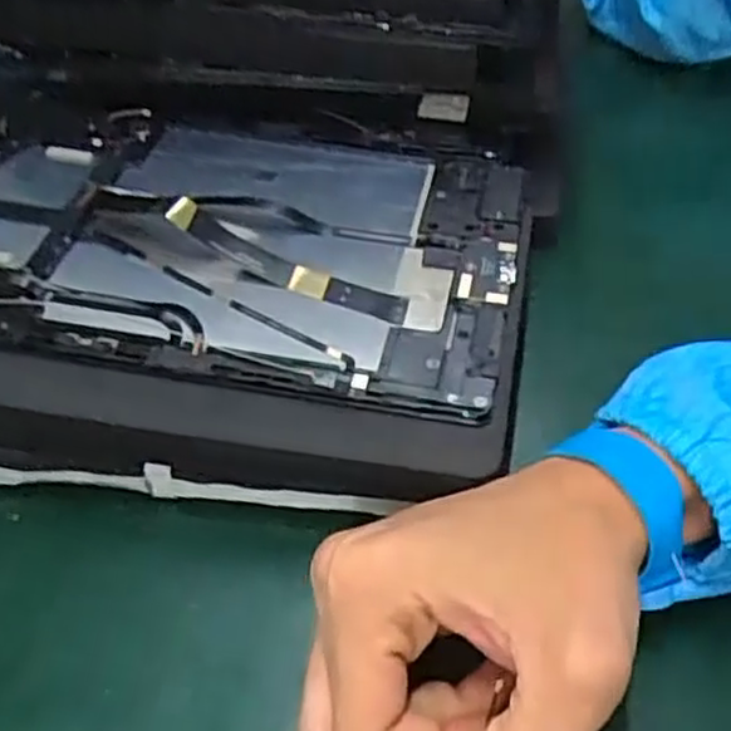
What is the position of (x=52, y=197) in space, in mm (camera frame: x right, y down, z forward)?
(-133, -72, 395)

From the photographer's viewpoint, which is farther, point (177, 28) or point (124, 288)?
point (177, 28)

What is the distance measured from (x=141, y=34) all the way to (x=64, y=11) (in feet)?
0.110

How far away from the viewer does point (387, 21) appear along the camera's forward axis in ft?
1.283

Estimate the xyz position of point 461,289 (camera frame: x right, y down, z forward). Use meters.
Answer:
(0.040, -0.031, 0.358)

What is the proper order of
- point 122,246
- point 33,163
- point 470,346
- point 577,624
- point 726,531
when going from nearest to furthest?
point 577,624 → point 726,531 → point 470,346 → point 122,246 → point 33,163

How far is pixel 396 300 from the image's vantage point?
355mm

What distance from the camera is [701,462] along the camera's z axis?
28.1 cm

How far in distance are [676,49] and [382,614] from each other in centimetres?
44.6

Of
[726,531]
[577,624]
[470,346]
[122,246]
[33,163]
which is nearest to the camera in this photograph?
[577,624]

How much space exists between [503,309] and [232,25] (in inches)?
7.16

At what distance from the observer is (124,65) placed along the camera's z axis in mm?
426

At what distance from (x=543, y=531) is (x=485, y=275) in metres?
0.129

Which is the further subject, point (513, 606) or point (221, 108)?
point (221, 108)

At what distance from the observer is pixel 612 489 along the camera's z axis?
28.3 centimetres

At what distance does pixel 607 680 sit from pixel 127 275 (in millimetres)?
237

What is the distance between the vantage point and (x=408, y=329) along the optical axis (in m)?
0.342

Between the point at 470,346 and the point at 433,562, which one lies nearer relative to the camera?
the point at 433,562

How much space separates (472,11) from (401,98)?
5.2 cm

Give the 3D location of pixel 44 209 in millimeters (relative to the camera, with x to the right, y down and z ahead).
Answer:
(-134, -67, 391)

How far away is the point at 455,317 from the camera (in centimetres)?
34.7

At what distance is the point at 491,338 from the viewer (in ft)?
1.117

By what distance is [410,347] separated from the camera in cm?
33.4
